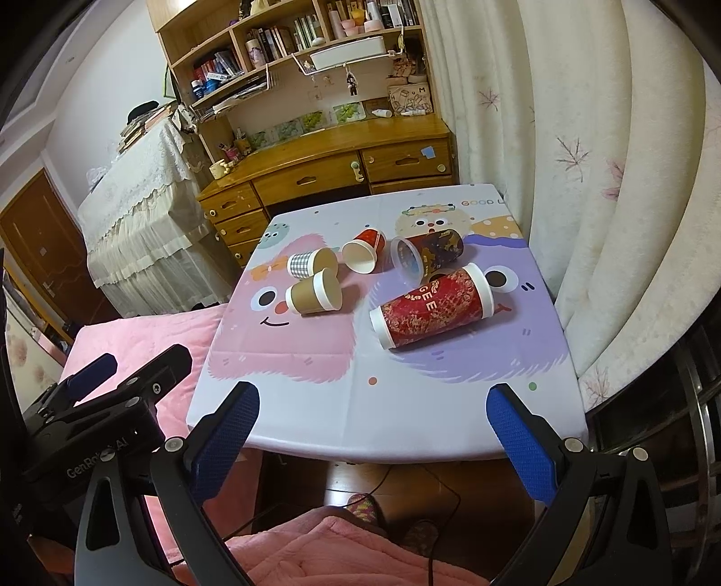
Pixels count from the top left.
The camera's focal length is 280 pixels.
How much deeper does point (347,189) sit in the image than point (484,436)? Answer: Roughly 75.9 cm
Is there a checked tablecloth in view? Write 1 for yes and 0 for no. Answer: 0
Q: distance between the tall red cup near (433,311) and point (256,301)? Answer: Roughly 39.2 cm
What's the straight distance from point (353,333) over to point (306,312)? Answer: Roughly 9.6 cm
